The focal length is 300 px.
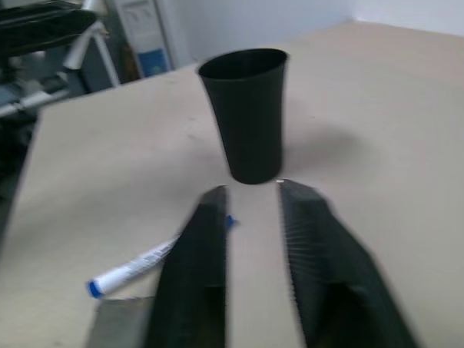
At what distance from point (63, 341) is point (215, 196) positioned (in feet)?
0.666

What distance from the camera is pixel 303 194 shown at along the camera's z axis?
8.4 cm

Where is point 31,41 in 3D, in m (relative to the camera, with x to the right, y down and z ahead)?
(-0.150, -0.099, 0.222)

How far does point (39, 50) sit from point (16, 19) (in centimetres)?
2.3

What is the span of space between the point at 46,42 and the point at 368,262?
0.265 m

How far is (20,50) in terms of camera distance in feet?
0.719

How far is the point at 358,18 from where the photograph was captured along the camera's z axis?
2.550ft

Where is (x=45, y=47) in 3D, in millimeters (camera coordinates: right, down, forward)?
(-144, -98, 229)

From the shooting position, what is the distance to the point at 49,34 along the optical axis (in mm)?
228

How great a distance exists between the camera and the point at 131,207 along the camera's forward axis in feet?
1.046

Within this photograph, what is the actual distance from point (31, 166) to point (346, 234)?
0.512 meters

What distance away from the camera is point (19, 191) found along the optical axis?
40.4 centimetres

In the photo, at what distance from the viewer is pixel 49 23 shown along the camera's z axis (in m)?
0.226

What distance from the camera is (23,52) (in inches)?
8.70

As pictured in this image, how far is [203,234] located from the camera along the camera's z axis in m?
0.070

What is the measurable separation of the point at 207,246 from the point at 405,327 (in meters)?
0.042

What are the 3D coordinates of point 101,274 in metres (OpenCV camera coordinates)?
(-0.110, 0.085, 0.253)

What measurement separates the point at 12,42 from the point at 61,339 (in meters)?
0.217
